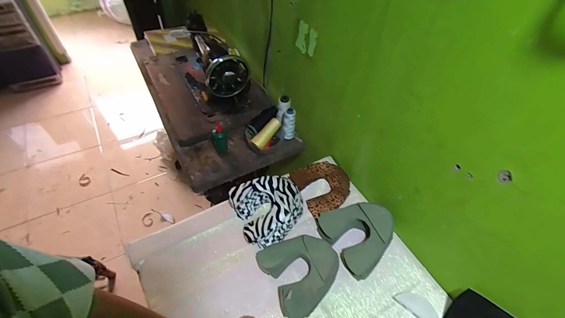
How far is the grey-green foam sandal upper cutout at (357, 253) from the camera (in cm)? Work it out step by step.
Opposite edges: (321, 213), (371, 272)
Actual span ≈ 19.9 cm
Span in the image = √((371 - 321)² + (272 - 213)²) = 77 px
Focal length ≈ 280 px
Distance from the camera = focal length · actual span / span in the image = 280 · 19.9 / 77 = 72.4 cm
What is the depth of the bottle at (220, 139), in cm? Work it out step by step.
Opposite edges: (216, 121), (222, 153)
Actual span ≈ 10.2 cm
Span in the image = √((222 - 216)² + (153 - 121)²) = 33 px
Distance from the camera = focal length · actual span / span in the image = 280 · 10.2 / 33 = 86.5 cm
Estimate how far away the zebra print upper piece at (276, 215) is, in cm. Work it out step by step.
Opposite edges: (237, 216), (300, 191)
Actual span ≈ 17.9 cm
Span in the image = √((300 - 237)² + (216 - 191)²) = 68 px
Distance from the camera = focal length · actual span / span in the image = 280 · 17.9 / 68 = 73.7 cm
